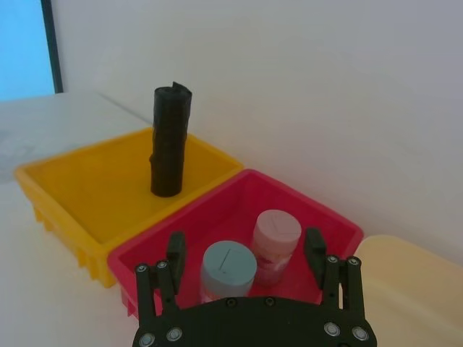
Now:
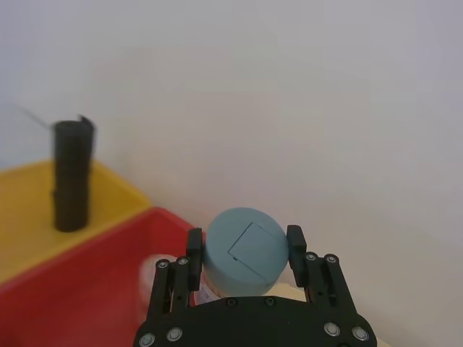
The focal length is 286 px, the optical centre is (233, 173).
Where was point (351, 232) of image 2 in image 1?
[418, 179]
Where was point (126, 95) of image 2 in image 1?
[171, 72]
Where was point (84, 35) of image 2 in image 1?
[124, 17]
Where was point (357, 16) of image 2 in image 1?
out of view
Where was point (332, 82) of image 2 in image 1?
[396, 29]
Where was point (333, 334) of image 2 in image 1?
on the gripper
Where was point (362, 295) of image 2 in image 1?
[430, 241]
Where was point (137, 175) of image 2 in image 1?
hidden
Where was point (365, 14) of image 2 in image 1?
out of view
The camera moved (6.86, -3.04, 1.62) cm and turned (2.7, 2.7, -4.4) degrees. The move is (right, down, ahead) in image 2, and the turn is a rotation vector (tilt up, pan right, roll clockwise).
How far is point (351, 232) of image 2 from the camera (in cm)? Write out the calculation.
Match in image 1: (418, 179)
Lens distortion: small
Without the rotation = (418, 179) rotated by (-2.7, -2.7, 4.4) degrees = (399, 205)
Parallax in x = 399 - 351 = 48 px
Pixels from centre = 399 - 233 = 166 px
Depth = (focal length × move right - pixels from centre × move ahead) / parallax = (286 × 6.86 - 166 × 1.62) / 48 = (1961.96 - 268.92) / 48 = 1693.04 / 48 = 35.3 cm
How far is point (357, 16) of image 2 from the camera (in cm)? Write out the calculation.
Match in image 1: out of view, so can't triangulate
Depth ≈ 27.7 cm
